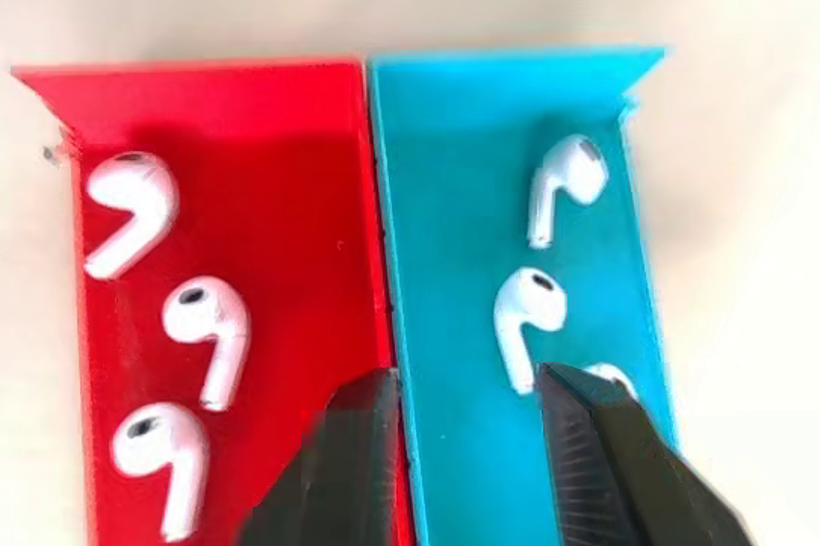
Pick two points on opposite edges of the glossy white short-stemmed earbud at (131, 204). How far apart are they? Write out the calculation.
Physical size ≈ 3.3 cm
Edge pixels: (130, 266), (132, 152)
Size in the image = √((132 - 130)² + (266 - 152)²) = 114 px
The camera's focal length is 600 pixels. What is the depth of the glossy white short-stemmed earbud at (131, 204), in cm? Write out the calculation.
Depth = focal length × physical size / size in the image = 600 × 3.3 / 114 = 17.4 cm
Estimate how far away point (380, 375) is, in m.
0.094
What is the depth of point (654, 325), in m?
0.186
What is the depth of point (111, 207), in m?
0.173
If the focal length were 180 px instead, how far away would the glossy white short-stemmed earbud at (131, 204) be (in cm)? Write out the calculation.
Depth = focal length × physical size / size in the image = 180 × 3.3 / 114 = 5.2 cm
